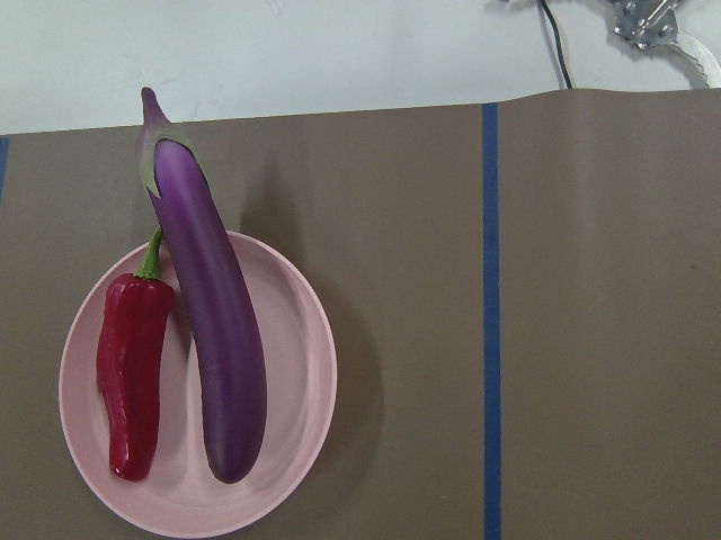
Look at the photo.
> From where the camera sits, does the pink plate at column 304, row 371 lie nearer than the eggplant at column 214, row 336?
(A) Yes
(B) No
B
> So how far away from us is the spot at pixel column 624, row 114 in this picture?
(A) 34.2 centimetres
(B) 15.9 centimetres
A
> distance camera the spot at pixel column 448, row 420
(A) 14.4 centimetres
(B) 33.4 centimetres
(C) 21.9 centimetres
B
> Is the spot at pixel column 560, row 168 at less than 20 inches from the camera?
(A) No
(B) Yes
B
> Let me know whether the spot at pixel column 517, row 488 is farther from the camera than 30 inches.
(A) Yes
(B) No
B
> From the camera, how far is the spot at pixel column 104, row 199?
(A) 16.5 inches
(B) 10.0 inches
A
